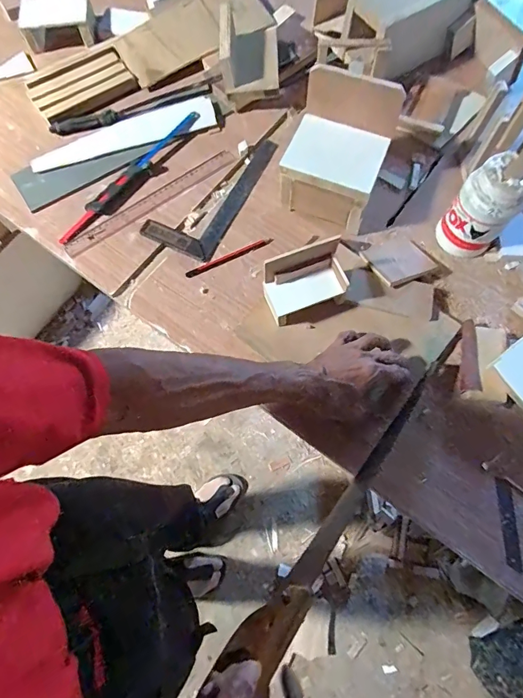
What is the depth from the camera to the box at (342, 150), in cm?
56.8
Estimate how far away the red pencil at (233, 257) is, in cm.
61.0
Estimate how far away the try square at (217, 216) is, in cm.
65.1
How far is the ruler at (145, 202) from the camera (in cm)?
64.6
